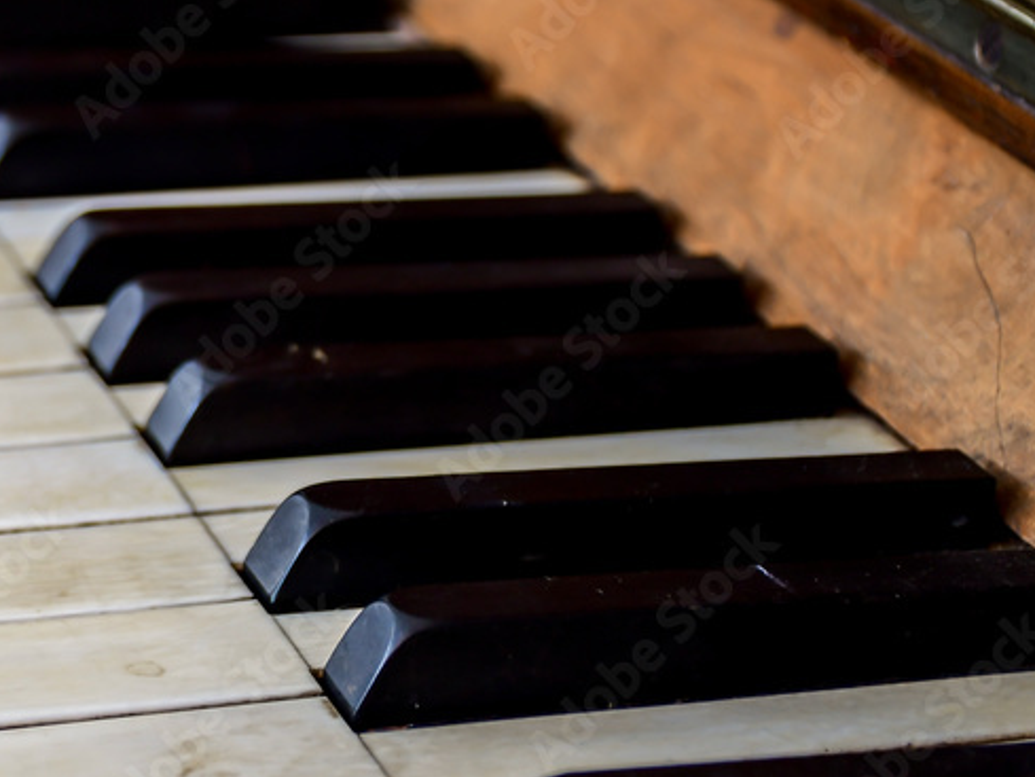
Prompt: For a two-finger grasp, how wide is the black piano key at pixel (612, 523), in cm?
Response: Roughly 1.1 cm.

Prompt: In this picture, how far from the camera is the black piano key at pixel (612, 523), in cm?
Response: Roughly 35.5 cm.

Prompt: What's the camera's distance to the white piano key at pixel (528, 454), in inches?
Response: Roughly 14.8 in.

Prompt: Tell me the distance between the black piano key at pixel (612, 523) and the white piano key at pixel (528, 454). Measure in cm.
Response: Roughly 2.3 cm.

